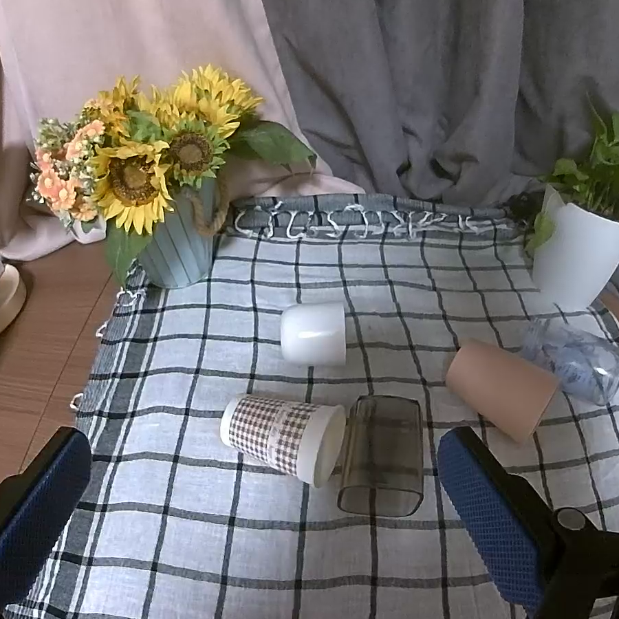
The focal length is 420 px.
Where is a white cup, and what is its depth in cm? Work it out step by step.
Location: (312, 329)
Opposite edges: (280, 335), (344, 333)
Size in the image = √((344 − 280)² + (335 − 333)²) = 64 px
Physical size ≈ 6.4 cm
Distance from the camera = focal length × physical size ÷ size in the image = 420 × 6.4 ÷ 64 = 42.0 cm
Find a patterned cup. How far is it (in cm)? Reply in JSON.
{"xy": [297, 437], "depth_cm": 32.2}
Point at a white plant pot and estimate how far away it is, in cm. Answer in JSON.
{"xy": [580, 257], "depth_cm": 42.8}
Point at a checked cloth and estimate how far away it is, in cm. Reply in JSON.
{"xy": [201, 574], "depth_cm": 29.6}
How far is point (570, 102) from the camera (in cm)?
43.2
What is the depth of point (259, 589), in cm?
28.5
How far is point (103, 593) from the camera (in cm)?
28.0
